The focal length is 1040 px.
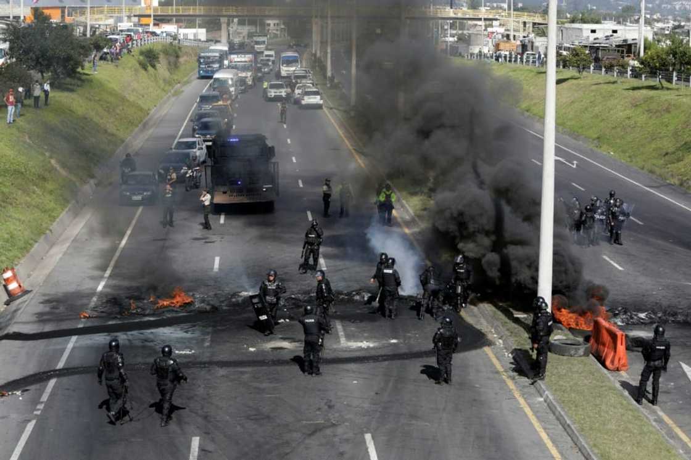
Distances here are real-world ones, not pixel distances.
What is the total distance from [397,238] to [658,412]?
16816mm

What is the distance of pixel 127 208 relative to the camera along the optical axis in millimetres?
43188

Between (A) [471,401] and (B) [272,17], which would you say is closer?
(A) [471,401]

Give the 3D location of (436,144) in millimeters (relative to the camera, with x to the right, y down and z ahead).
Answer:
(3036, -2850, 34750)

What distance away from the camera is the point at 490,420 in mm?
19141

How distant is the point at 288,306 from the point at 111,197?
2049cm

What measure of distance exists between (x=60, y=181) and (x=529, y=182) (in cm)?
2378

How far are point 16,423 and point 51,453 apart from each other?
5.97ft

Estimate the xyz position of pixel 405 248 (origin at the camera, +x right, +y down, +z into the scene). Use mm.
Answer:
(1966, 621, 34406)

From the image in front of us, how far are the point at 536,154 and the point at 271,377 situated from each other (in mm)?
37396

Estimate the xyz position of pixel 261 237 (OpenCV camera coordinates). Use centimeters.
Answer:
(-301, 25, 3719)

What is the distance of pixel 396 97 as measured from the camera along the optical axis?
131 ft

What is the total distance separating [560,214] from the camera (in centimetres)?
2819

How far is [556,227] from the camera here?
27.6 meters

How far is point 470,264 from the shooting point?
27734 mm

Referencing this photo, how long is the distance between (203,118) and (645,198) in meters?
27.7

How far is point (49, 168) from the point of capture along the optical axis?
4575 centimetres

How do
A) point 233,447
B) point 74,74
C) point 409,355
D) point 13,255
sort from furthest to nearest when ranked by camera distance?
1. point 74,74
2. point 13,255
3. point 409,355
4. point 233,447

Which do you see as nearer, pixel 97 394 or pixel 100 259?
pixel 97 394

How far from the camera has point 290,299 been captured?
28531 mm

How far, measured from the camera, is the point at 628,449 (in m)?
17.2

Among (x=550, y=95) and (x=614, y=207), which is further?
(x=614, y=207)

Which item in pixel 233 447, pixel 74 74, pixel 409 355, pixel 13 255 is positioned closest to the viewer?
pixel 233 447
